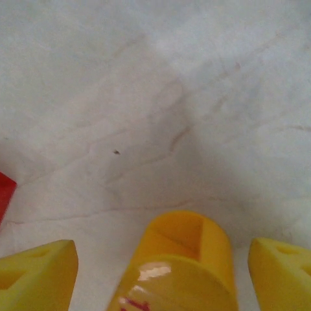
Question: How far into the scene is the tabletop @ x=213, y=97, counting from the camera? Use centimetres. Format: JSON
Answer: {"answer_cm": 9.0}

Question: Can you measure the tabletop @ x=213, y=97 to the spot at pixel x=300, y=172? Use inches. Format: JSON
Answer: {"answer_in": 1.6}

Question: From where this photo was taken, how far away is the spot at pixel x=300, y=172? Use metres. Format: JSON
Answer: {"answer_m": 0.089}

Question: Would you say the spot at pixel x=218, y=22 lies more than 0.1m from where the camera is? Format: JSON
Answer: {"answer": false}

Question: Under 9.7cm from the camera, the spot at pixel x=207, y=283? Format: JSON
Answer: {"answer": true}

